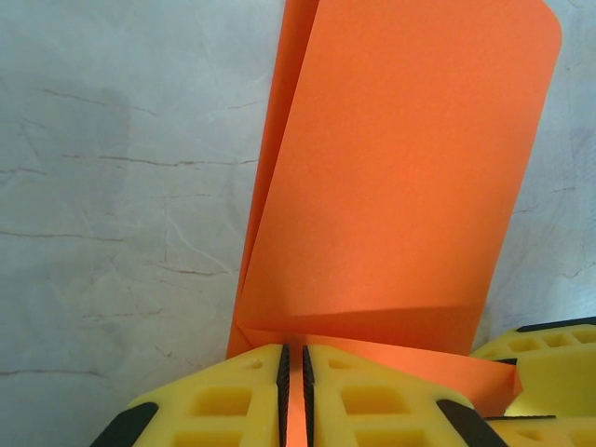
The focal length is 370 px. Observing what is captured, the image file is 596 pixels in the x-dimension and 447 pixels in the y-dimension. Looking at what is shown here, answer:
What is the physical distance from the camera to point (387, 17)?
0.09 metres

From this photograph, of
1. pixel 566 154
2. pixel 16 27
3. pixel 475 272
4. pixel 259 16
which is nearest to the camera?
pixel 16 27

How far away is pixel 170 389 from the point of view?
6.7 cm

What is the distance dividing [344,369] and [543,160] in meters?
0.14

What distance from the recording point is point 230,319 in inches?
3.36

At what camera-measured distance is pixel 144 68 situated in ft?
0.22

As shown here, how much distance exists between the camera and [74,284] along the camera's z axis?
6.6cm

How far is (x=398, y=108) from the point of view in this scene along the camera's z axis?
0.10 metres

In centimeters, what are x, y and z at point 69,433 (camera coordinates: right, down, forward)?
(-4.3, 4.1, 7.0)

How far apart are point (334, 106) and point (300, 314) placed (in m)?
0.05

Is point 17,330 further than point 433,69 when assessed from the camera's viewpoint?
No

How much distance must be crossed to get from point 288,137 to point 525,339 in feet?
0.44

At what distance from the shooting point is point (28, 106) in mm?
58

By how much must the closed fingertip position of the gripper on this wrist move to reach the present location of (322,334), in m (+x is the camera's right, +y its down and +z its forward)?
(0.007, -0.006, 0.005)

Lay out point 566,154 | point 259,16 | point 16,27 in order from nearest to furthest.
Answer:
point 16,27 → point 259,16 → point 566,154

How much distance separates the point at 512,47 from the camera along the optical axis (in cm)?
12.2

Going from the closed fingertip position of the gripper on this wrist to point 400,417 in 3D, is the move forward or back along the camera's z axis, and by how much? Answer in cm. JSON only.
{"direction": "back", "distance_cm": 3.5}

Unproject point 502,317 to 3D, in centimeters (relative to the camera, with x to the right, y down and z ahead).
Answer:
(9.3, 4.1, 16.1)

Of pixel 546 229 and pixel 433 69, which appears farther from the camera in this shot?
pixel 546 229

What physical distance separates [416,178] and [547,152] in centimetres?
9.2

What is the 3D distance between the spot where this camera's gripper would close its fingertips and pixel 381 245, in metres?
0.04

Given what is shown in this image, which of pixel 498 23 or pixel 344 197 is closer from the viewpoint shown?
pixel 344 197

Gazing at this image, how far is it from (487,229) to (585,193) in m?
0.10

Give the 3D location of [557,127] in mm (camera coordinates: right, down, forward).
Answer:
(115, -42, 157)

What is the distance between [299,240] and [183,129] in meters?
0.04

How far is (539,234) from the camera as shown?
166mm

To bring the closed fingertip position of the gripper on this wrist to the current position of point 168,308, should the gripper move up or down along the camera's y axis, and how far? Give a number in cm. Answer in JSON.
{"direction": "up", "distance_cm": 1.8}
